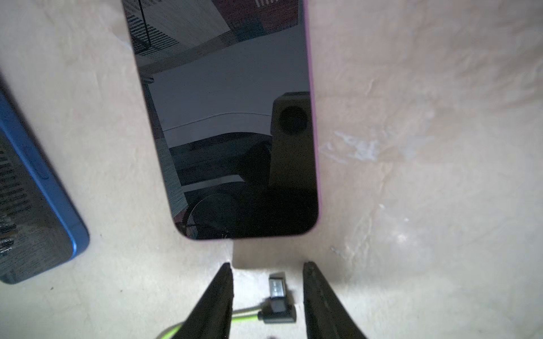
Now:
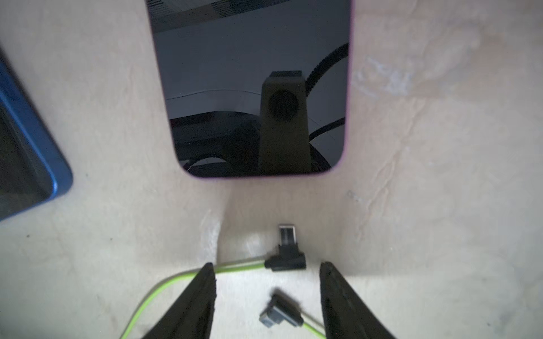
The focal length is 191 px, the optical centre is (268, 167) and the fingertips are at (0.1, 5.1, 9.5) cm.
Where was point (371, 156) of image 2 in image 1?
[348, 215]
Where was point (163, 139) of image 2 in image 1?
[163, 204]
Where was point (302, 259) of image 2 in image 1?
[292, 312]
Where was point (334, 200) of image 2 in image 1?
[317, 254]
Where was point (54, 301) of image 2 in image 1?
out of view
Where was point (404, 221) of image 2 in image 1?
[388, 272]
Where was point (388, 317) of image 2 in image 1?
out of view
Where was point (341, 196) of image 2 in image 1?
[324, 250]
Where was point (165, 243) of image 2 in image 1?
[168, 294]
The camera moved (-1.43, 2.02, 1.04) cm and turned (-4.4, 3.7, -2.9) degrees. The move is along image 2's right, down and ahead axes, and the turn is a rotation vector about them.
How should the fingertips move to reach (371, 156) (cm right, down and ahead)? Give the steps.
In image 1: (348, 215)
Lens distortion: small
Without the rotation = (348, 215) rotated by (4.4, -3.7, 2.9) degrees = (331, 202)
Parallax in y = 202 - 156 = 46 px
Pixels from centre = 202 - 167 = 35 px
Depth = (focal length * move down - pixels from centre * move ahead) / parallax = (191 * 2.02 - 35 * 1.04) / 46 = (385.82 - 36.4) / 46 = 349.42 / 46 = 7.6 cm
Right of the camera = (x - centre x) * depth / focal length = (371 - 268) * 7.6 / 191 = 4.1 cm
Down from the camera = (y - centre y) * depth / focal length = (156 - 167) * 7.6 / 191 = -0.4 cm
Offset = (right, down, depth) - fingertips = (4.1, -0.4, 7.6) - (0.1, 5.1, 9.5) = (4.0, -5.5, -1.9) cm
Between the fingers? no
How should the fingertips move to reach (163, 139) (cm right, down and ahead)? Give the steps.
In image 1: (163, 204)
Lens distortion: small, but non-square pixels can throw off triangulation
Estimated depth ~ 8.9 cm
Right of the camera = (x - centre x) * depth / focal length = (163 - 268) * 8.9 / 191 = -4.9 cm
Down from the camera = (y - centre y) * depth / focal length = (139 - 167) * 8.9 / 191 = -1.3 cm
Offset = (right, down, depth) - fingertips = (-4.9, -1.3, 8.9) - (0.1, 5.1, 9.5) = (-5.0, -6.4, -0.6) cm
Between the fingers? no
